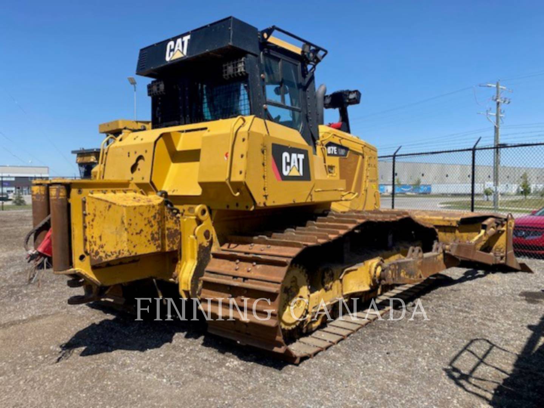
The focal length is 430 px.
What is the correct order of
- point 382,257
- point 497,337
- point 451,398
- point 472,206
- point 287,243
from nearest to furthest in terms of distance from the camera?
1. point 451,398
2. point 287,243
3. point 497,337
4. point 382,257
5. point 472,206

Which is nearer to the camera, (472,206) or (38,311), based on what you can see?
(38,311)

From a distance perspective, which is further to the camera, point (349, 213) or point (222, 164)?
point (349, 213)

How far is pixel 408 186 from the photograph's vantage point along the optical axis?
69.8ft

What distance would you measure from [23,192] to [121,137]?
63754mm

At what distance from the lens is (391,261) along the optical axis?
5.39m

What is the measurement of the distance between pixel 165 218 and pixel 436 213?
17.9ft

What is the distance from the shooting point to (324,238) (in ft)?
13.0

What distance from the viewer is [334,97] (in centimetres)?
684

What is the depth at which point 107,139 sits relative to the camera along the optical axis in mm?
5301

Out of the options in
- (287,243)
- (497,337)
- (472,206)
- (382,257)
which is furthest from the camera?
(472,206)

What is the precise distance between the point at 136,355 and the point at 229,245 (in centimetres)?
138

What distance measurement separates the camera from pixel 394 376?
3.66 m

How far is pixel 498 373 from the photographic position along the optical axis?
3.74 m

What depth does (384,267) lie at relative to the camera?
16.6 feet

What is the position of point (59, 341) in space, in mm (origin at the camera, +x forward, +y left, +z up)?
(4535, 2221, -1437)

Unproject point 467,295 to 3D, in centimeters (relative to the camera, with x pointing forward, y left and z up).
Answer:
(634, -285, -133)

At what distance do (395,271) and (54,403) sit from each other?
12.2 feet

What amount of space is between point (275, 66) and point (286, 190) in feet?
5.17

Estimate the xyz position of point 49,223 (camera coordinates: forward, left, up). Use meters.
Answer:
(3.82, 1.95, -0.17)

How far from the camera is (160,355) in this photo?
13.6ft

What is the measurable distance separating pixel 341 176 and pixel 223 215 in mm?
2258

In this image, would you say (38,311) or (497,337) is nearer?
(497,337)
